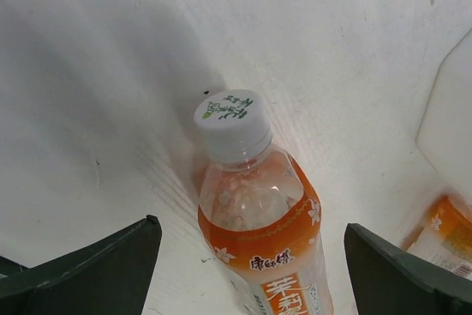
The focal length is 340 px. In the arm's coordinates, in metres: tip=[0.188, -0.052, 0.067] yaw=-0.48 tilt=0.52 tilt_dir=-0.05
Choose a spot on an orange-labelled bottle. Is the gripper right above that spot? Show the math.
Orange-labelled bottle: pixel (264, 263)
Going straight down, the gripper lands at: (250, 228)
Offset right in the image ≈ 0.003 m
Offset up in the image ≈ -0.017 m
Image right, in the arm's axes = (cos(yaw), sin(yaw)) = (cos(-0.48), sin(-0.48)) = (0.887, -0.462)
Image up, in the arm's axes = (-sin(yaw), cos(yaw)) = (0.462, 0.887)
Move = offset right × image right + offset up × image up = 0.003 × (0.887, -0.462) + (-0.017) × (0.462, 0.887) = (-0.005, -0.016) m
Goal = tip + move = (0.188, -0.052) + (-0.005, -0.016) = (0.183, -0.068) m
Length of the move = √((-0.005)² + (-0.016)²) = 0.017 m
Lined up (within 0.02 m)? 0.017 < 0.02, so yes
